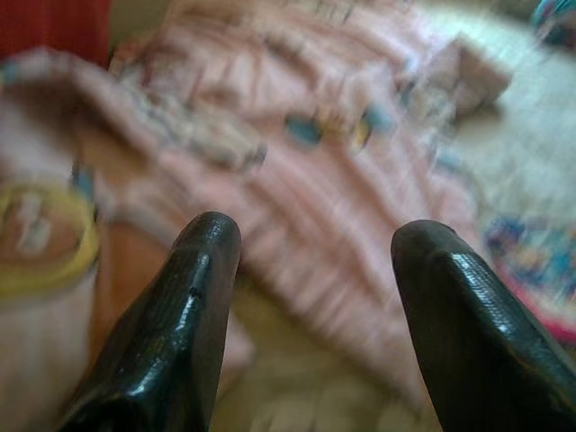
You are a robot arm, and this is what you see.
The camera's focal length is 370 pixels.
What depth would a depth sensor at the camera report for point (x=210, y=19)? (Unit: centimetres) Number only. 74.4
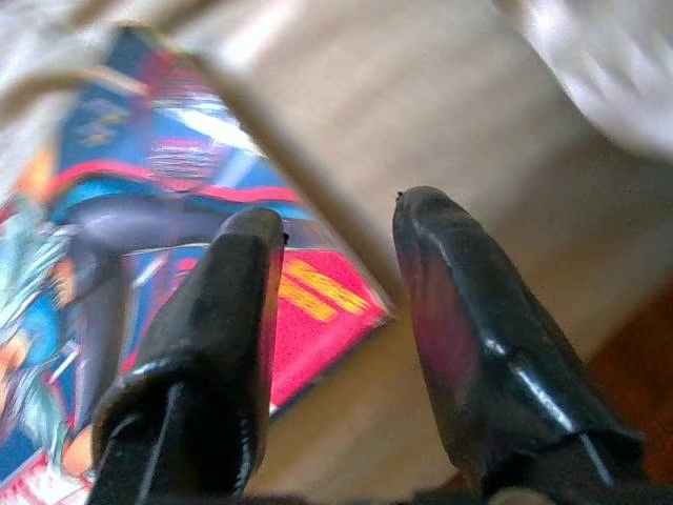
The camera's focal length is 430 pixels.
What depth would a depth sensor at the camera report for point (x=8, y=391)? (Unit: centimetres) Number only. 18.7
